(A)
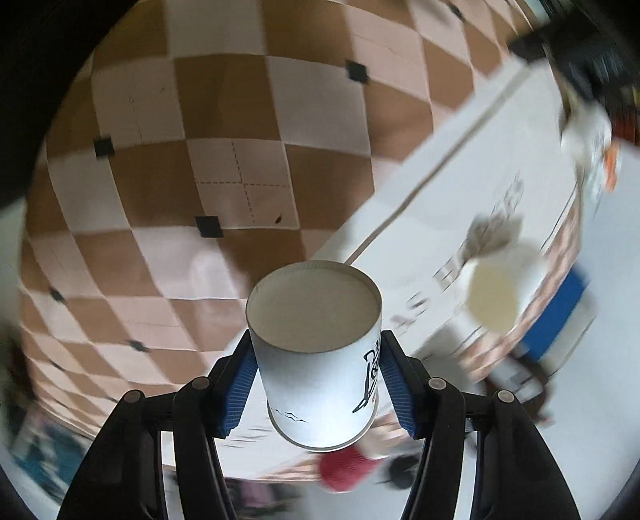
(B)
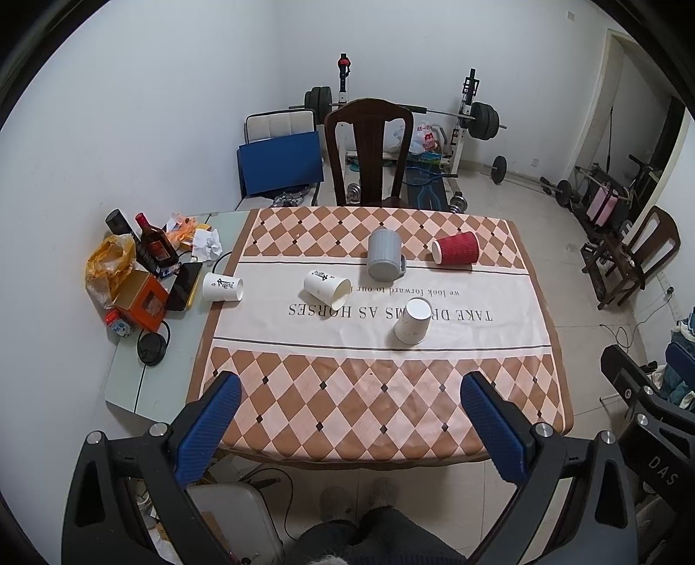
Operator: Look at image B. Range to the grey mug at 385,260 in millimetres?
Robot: The grey mug at 385,260 sits about 577 millimeters away.
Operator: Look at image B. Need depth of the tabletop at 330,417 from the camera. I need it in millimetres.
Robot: The tabletop at 330,417 sits about 462 millimeters away.
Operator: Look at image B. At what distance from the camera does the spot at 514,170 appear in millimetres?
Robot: 2232 millimeters, roughly.
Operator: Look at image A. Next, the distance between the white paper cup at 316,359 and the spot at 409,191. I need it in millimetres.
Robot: Somewhere around 104 millimeters.
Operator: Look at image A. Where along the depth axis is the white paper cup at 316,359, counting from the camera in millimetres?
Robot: It's 74 millimeters away.
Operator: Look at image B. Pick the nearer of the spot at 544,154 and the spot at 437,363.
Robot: Pretty sure it's the spot at 437,363.
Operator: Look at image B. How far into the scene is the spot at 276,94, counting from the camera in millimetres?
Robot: I'd estimate 1489 millimeters.
